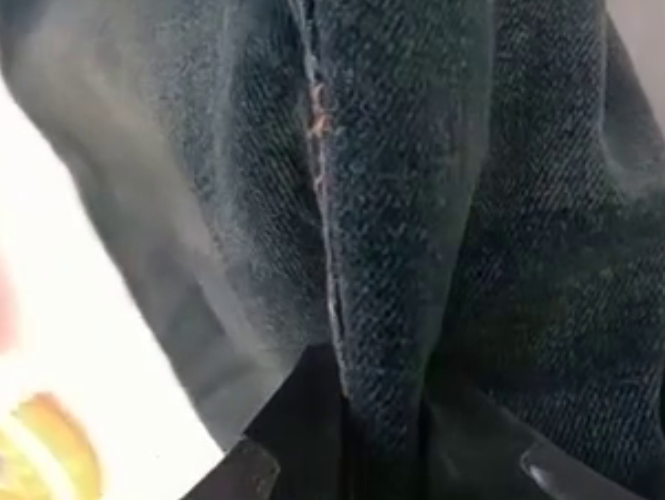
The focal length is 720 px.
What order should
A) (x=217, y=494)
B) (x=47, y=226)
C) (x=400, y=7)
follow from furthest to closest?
(x=47, y=226) → (x=400, y=7) → (x=217, y=494)

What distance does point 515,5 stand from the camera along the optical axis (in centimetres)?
11.1

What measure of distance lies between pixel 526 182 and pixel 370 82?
3.9cm

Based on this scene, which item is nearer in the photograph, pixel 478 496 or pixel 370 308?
pixel 478 496

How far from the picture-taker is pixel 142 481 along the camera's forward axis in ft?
1.25

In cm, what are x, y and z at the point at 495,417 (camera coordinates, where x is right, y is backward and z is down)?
(1.8, -8.1, 1.9)

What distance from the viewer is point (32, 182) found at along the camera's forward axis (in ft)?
1.13

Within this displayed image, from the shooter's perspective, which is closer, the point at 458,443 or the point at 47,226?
the point at 458,443

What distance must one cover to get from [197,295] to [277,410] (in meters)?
0.19

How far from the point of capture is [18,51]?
286 mm

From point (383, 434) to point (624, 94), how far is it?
0.08 m

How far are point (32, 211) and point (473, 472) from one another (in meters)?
0.33

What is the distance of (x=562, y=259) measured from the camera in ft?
0.38

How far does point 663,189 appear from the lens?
0.12 meters

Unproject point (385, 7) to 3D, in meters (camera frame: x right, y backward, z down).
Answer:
(0.006, -0.087, -0.029)

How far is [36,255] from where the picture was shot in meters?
0.36

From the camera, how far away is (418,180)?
0.09 m

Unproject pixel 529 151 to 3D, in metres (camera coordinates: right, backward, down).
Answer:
(0.031, -0.114, -0.015)

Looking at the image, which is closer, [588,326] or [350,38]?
[350,38]

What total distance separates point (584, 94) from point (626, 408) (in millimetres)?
53

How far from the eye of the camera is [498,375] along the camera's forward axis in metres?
0.12

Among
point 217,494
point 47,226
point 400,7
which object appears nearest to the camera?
point 217,494
